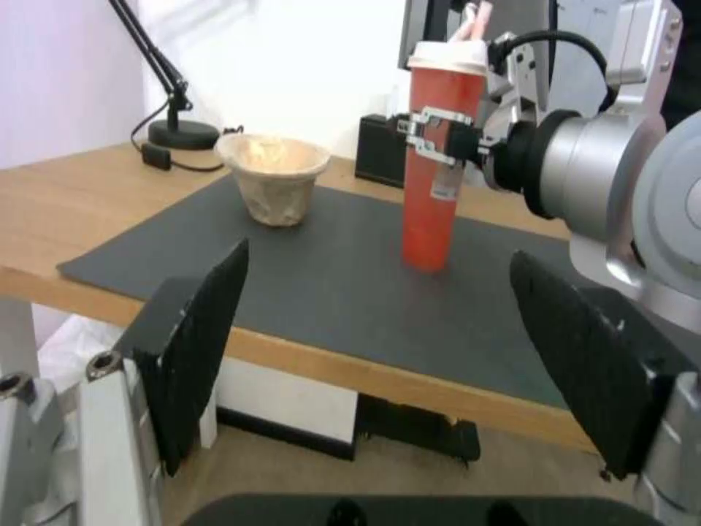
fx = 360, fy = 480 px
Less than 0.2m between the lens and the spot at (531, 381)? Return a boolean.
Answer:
false
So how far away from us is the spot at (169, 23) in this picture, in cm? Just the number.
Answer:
90.6
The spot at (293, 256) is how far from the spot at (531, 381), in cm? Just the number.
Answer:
26.7
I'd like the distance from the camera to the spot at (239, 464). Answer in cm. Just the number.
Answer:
116.2
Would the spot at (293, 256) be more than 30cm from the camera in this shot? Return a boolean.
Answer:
true
